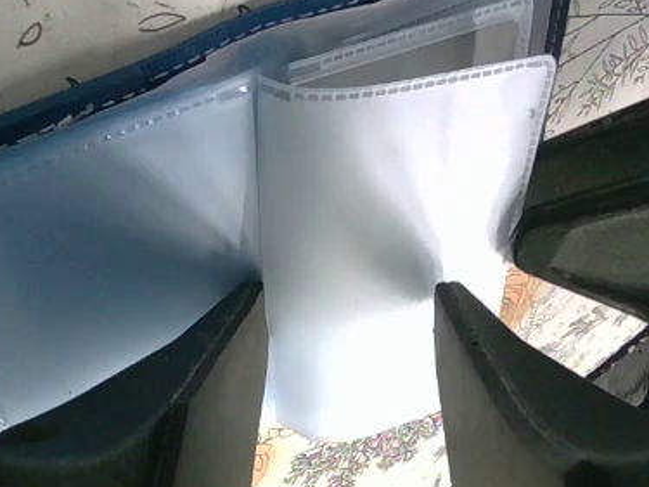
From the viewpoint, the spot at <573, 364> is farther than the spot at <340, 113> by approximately 21 centimeters.
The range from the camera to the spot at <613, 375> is 39 centimeters.
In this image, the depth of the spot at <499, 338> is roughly 11 centimeters.
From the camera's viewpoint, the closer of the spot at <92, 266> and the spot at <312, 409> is the spot at <92, 266>.
